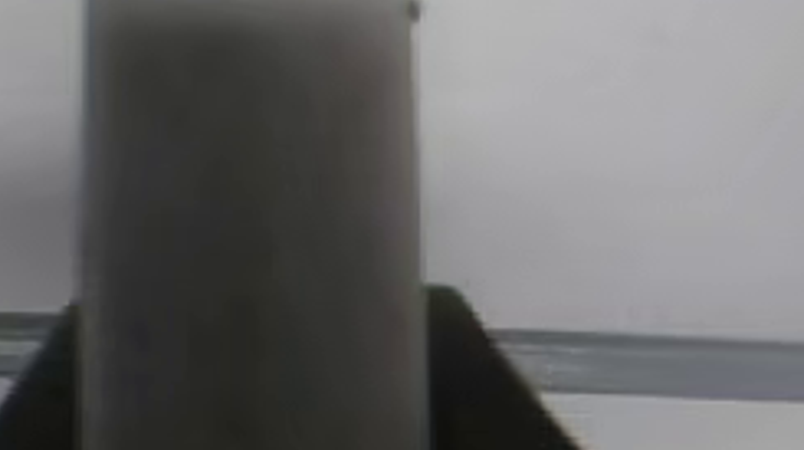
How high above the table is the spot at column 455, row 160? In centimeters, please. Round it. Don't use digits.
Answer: Zero centimetres
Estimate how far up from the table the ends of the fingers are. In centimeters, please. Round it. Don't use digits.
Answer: Eight centimetres
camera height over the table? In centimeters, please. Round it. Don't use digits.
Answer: Twenty centimetres
